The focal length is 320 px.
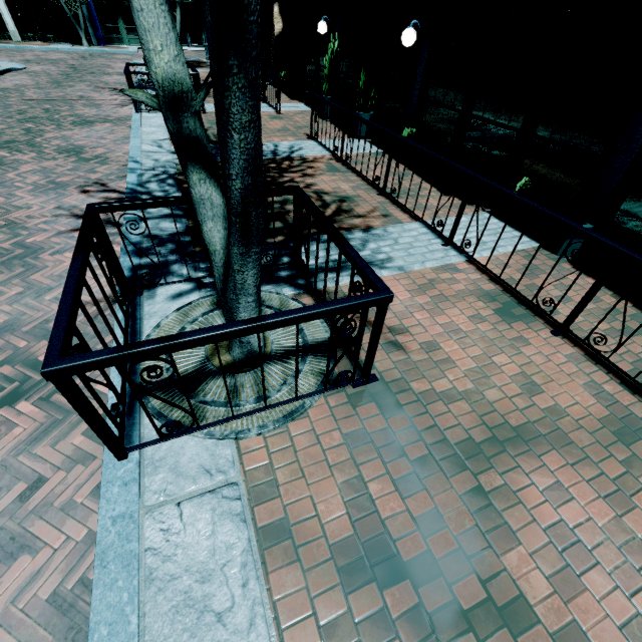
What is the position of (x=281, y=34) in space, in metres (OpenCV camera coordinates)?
(-1.73, -12.53, 14.04)

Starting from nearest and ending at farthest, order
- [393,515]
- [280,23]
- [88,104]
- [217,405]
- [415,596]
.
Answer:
[415,596] < [393,515] < [217,405] < [88,104] < [280,23]

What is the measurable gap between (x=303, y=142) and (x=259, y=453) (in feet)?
27.4

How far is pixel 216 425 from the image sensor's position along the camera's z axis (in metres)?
2.47

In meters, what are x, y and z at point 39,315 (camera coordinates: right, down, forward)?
(-3.07, -0.06, 3.50)

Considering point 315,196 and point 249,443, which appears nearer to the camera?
point 249,443

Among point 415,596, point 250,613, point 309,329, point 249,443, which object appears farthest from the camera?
point 309,329

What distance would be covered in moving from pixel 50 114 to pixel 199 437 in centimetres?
1239

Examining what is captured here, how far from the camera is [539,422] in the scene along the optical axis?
276 centimetres

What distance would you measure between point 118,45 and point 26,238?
3139 centimetres

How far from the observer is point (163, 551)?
1.93 meters

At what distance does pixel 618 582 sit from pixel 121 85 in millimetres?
19644

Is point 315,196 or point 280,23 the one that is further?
point 280,23

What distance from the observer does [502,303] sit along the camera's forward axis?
3.96 meters

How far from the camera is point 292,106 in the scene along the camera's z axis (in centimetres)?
1201

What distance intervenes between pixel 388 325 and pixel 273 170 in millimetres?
5071

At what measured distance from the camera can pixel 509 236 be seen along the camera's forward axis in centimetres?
524

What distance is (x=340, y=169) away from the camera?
724cm

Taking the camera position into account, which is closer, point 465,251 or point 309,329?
point 309,329

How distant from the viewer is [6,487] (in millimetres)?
2264

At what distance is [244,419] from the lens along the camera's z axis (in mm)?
2576

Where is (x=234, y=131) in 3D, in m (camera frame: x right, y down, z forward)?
(-0.41, -0.90, 1.53)

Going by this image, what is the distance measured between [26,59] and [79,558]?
88.9 ft
